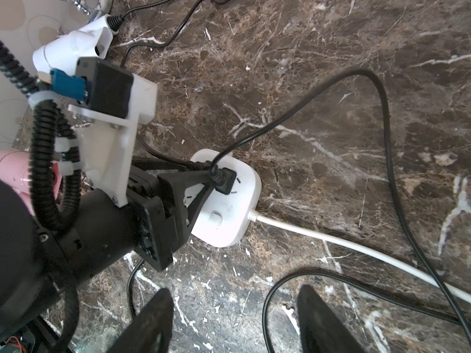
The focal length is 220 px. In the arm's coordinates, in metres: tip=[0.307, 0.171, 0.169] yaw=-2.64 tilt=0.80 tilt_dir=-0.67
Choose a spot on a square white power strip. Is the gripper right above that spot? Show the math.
Square white power strip: at (223, 221)
Where the gripper would land: (288, 263)
Error right in the image ≈ -0.065 m
Error up in the image ≈ 0.041 m
Image right, in the arm's axes = (cos(yaw), sin(yaw)) = (cos(-2.64), sin(-2.64)) = (-0.877, -0.481)
Image up, in the arm's axes = (-sin(yaw), cos(yaw)) = (0.481, -0.877)
Move = error right × image right + error up × image up = -0.065 × (-0.877, -0.481) + 0.041 × (0.481, -0.877) = (0.077, -0.005) m
Goal = tip + move = (0.307, 0.171) + (0.077, -0.005) = (0.384, 0.166) m
Length of the move = √(0.077² + (-0.005)²) = 0.077 m
Lined up (within 0.02 m)? 0.077 ≥ 0.02, so no
